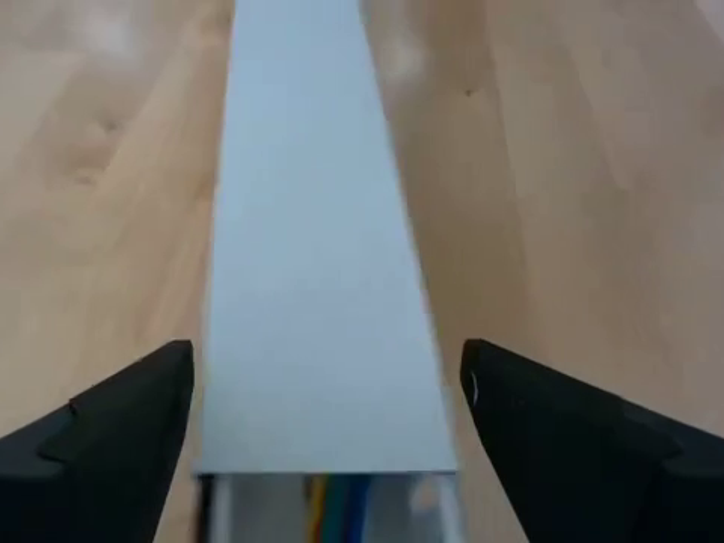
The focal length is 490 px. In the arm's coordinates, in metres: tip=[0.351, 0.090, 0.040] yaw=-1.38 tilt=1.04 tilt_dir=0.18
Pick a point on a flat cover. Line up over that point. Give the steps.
Flat cover: at (317, 303)
Going straight down, the gripper lands at: (335, 361)
Offset right in the picture ≈ -0.004 m
Offset up in the picture ≈ 0.010 m
Picture right, in the arm's axes = (cos(yaw), sin(yaw)) = (cos(-1.38), sin(-1.38)) = (0.190, -0.982)
Picture up, in the arm's axes = (-sin(yaw), cos(yaw)) = (0.982, 0.190)
Move = offset right × picture right + offset up × picture up = -0.004 × (0.190, -0.982) + 0.010 × (0.982, 0.190) = (0.009, 0.006) m
Goal = tip + move = (0.351, 0.090) + (0.009, 0.006) = (0.360, 0.096) m
Length of the move = √(0.009² + 0.006²) = 0.011 m
Lined up before moving (within 0.02 m)? 0.011 < 0.02, so yes
